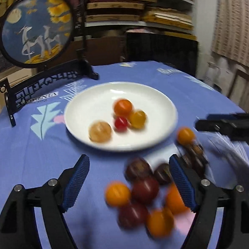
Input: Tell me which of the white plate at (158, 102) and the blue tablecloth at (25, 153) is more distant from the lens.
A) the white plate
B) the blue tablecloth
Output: A
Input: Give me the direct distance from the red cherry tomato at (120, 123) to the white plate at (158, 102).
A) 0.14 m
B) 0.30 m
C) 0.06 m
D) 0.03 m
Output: A
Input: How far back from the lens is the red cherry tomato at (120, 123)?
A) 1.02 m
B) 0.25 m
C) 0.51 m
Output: B
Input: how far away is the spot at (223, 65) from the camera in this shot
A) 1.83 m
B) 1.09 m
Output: B
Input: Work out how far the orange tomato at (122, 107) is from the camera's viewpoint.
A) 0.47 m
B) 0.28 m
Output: B
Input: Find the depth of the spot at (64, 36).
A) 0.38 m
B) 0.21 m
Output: A
